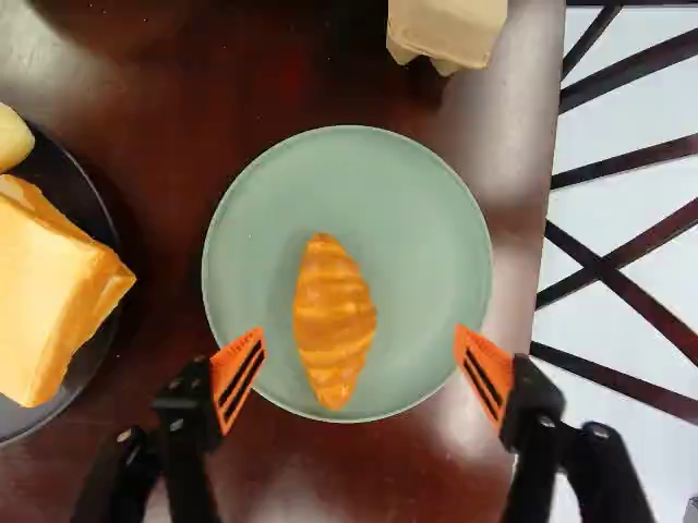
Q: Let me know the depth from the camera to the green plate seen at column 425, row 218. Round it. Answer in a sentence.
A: The camera is 0.24 m from the green plate seen at column 425, row 218.
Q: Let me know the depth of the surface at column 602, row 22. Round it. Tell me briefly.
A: Somewhere near 0.46 m.
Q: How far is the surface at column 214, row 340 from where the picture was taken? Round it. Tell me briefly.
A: 0.22 m, roughly.
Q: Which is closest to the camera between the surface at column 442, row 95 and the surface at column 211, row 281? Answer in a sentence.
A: That would be the surface at column 211, row 281.
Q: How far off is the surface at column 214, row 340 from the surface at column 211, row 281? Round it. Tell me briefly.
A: About 0.05 m apart.
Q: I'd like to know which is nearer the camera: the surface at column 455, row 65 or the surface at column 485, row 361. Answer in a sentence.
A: The surface at column 485, row 361 is closer to the camera.
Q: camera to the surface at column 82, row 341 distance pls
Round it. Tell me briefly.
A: 0.17 m, roughly.
